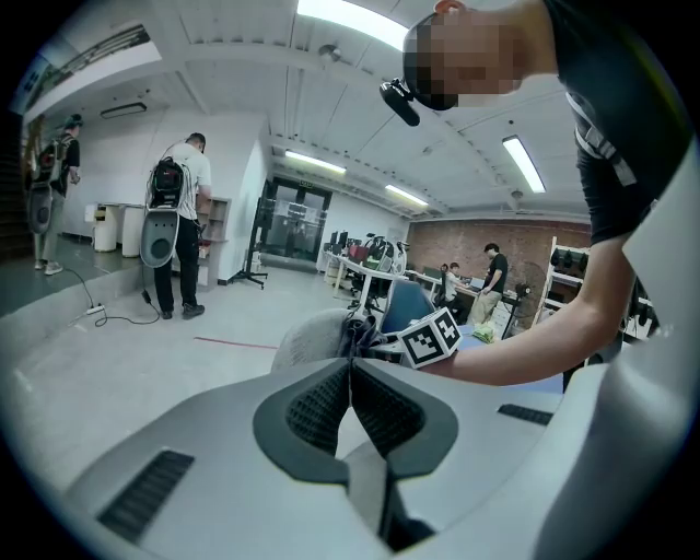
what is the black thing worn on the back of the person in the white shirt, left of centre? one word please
backpack
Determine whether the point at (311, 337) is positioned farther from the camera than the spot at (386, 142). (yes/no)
no
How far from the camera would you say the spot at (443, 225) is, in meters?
about 4.61 m
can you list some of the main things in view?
people, gripper jaws, backpacks, marker cube, desks, shelves, brick wall
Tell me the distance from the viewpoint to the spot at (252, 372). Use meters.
about 1.00 m
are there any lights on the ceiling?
yes, there are
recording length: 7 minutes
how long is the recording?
the recording is 7 minutes long.
